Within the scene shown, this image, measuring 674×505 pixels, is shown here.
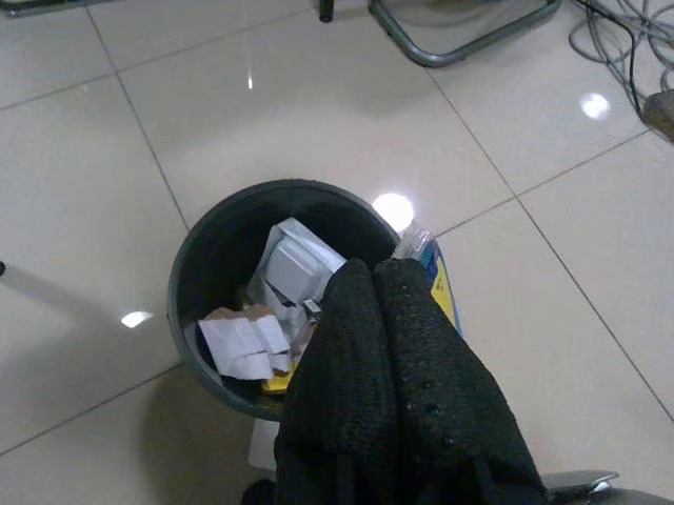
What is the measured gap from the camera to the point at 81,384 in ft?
1.98

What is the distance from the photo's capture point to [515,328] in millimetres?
701

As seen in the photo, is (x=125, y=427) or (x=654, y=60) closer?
(x=125, y=427)

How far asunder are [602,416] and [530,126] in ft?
1.76

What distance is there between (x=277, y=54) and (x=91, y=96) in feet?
1.14

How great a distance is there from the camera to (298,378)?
71 mm

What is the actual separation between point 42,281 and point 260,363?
1.317 feet

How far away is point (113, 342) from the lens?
62.5 centimetres

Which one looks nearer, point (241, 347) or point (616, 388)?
point (241, 347)

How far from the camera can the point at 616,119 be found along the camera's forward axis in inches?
34.26

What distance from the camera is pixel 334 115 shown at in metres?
0.80

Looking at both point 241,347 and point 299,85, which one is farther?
point 299,85

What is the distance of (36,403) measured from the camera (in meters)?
0.59

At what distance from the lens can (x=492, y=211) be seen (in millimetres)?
772

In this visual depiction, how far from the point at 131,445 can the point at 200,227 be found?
359 mm

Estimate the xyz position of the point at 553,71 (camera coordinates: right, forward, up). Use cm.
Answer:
(44.1, 89.2, 38.5)

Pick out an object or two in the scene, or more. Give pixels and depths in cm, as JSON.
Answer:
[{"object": "white carton", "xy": [296, 262], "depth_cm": 49.0}]

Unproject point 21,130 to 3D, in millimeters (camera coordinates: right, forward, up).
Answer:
(-544, 718, 210)
